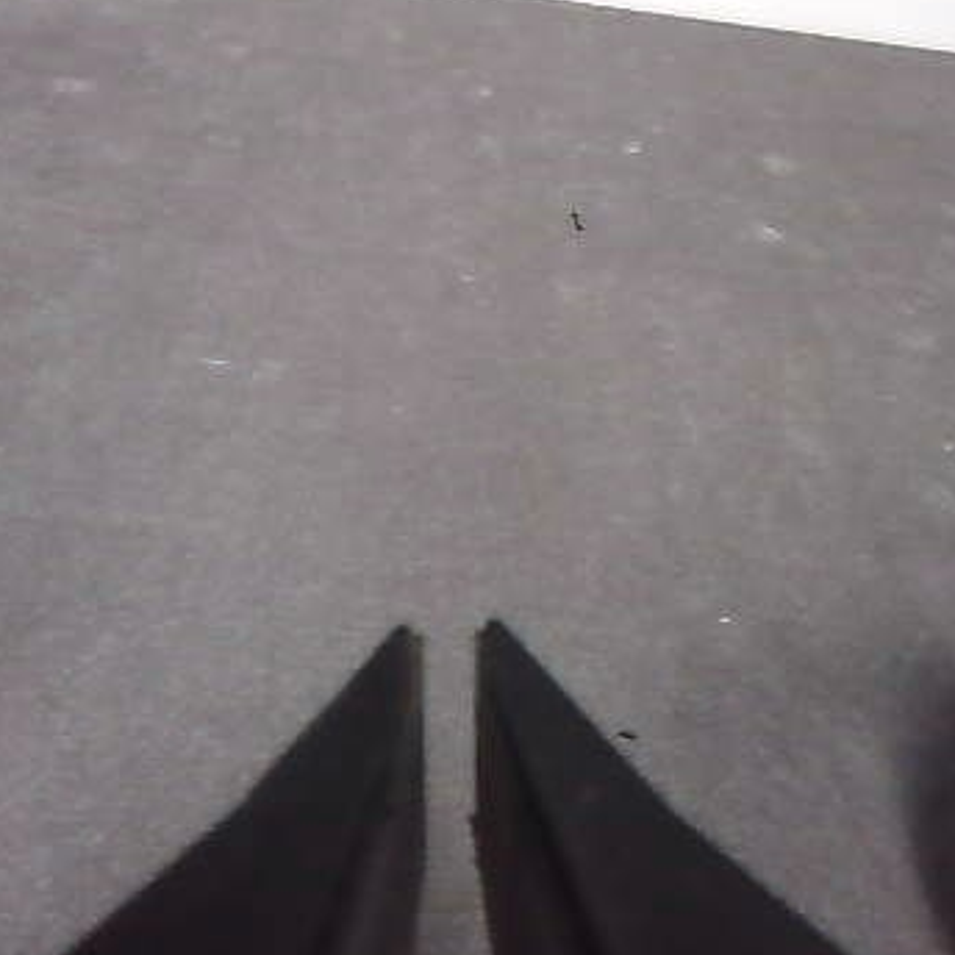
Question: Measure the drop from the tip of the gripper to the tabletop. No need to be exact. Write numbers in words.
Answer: Twelve centimetres

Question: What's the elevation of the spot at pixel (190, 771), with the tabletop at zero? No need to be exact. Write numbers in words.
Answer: Zero centimetres

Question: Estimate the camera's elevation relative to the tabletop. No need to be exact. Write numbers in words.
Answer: Twenty-one centimetres

